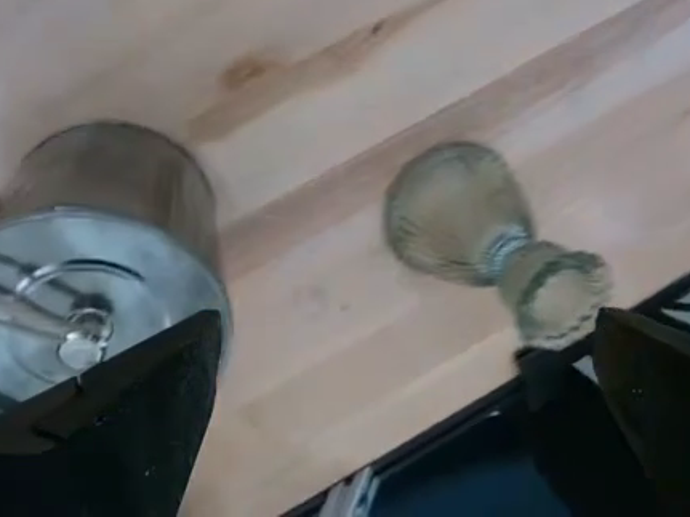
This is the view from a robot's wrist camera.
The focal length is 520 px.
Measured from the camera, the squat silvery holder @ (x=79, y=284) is 0.12 m away.
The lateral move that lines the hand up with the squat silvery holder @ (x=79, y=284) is 0.08 m to the left.
